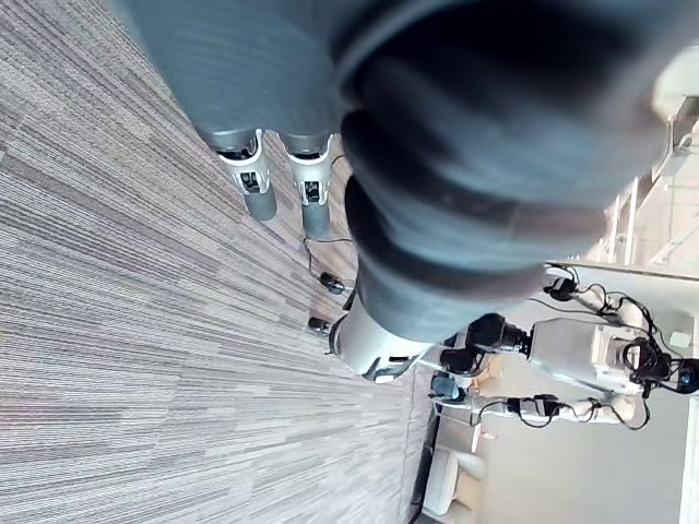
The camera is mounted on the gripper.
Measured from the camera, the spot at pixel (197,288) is 863 mm away.
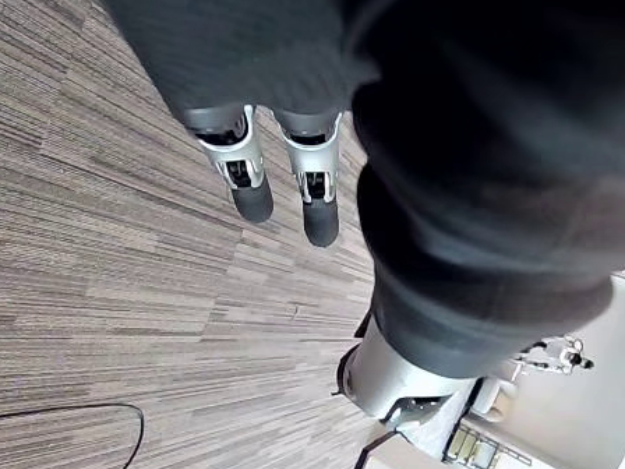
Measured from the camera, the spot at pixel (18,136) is 707 mm away.
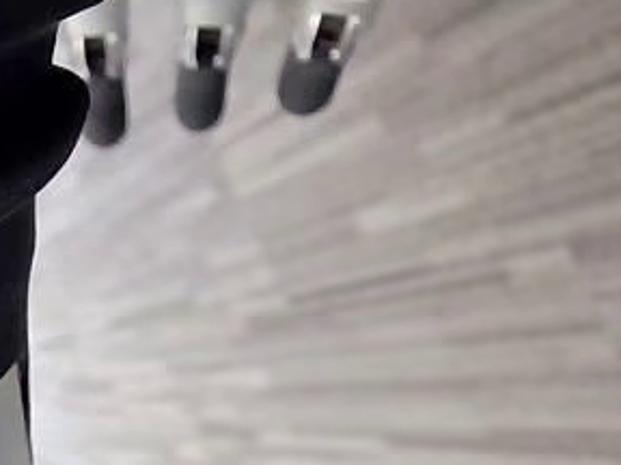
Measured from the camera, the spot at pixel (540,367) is 875 mm away.
